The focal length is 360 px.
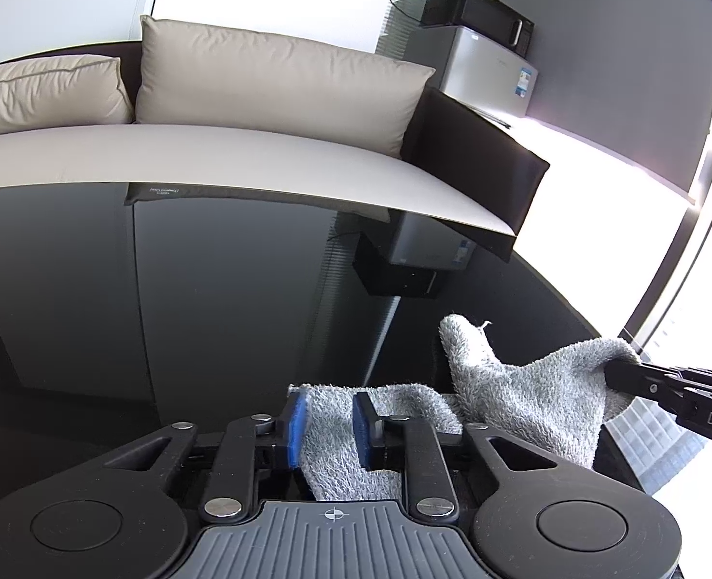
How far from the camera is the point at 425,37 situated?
135.8cm

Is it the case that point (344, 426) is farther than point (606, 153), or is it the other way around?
point (606, 153)

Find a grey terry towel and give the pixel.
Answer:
(531,394)

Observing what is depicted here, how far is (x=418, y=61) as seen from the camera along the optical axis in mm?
1414

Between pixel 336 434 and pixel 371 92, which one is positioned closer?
pixel 336 434

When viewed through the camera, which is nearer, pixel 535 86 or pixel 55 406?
pixel 55 406

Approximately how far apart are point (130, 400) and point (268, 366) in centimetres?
8.2

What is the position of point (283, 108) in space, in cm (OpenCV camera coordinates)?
(-21.2, -56.0, 100.4)

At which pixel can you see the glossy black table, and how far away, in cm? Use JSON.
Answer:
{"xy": [203, 317], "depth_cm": 22.3}

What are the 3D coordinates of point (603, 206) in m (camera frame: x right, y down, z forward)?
(0.928, -0.325, 1.104)

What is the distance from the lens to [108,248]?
258 millimetres

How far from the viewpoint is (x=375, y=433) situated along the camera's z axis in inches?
4.01

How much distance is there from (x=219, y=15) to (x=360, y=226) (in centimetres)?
124.2

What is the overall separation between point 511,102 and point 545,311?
1402 millimetres

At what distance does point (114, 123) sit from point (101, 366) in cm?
112.0

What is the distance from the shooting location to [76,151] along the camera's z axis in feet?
1.778

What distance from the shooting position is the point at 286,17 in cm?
108.3

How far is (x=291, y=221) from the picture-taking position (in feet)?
1.248

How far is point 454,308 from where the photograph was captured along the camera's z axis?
31.8 centimetres
